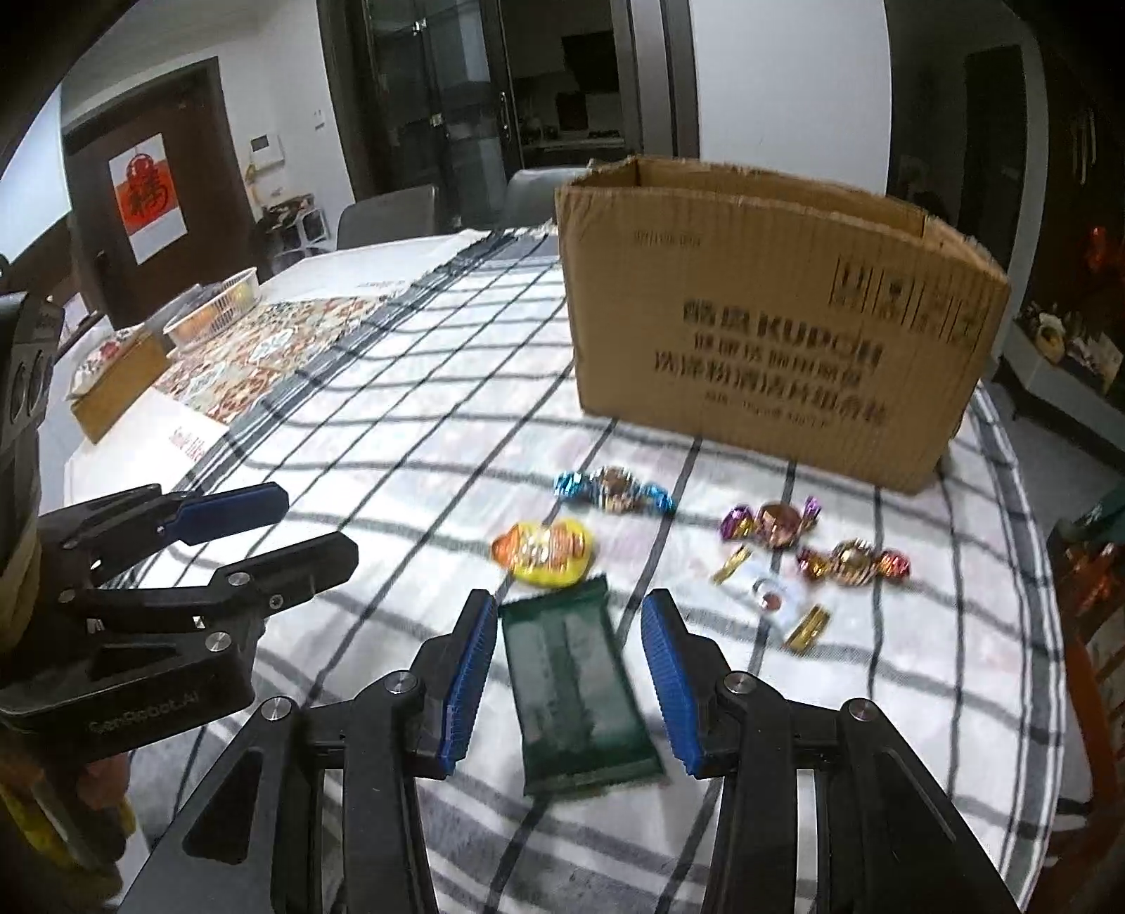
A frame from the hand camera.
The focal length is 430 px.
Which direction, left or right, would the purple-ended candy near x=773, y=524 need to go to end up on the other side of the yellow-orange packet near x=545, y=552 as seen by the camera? left
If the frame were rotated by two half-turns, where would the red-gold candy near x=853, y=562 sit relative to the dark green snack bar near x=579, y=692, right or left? right
